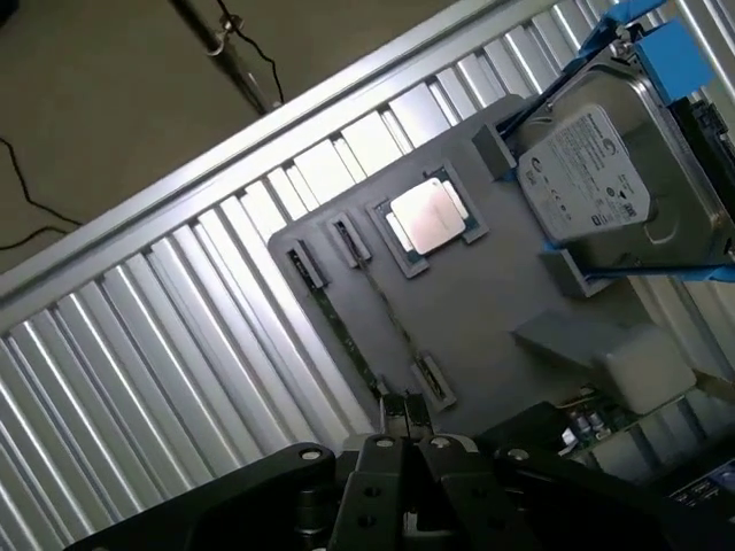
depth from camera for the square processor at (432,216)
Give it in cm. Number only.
30.1
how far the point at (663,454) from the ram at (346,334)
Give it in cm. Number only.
24.6
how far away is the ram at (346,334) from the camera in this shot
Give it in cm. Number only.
30.9
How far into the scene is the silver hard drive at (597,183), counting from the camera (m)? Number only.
0.223
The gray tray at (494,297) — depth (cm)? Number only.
31.5
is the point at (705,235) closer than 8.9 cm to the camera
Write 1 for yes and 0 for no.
0
